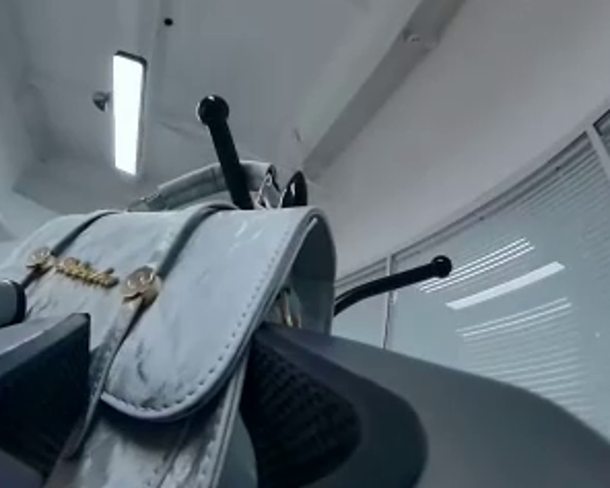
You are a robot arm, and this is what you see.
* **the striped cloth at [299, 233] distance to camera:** not in the image
* **the bag at [170, 398] camera distance:** 0.08 meters
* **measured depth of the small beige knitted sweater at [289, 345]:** not in the image
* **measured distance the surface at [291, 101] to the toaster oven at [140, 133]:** can't see any toaster oven
* **measured distance the surface at [85, 36] to the surface at [38, 427]:** 2.78 meters
* **depth of the surface at [435, 118]:** 1.89 meters
